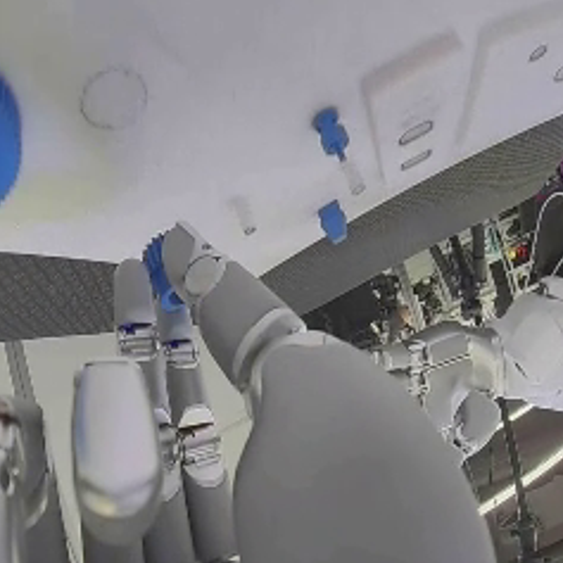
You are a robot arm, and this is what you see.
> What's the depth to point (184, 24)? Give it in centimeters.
9.1
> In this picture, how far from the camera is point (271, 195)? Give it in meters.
0.219
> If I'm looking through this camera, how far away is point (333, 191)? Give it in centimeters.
25.1
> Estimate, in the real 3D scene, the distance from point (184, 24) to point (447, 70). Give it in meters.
0.133
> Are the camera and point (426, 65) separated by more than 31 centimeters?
no
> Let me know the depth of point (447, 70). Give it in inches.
5.9
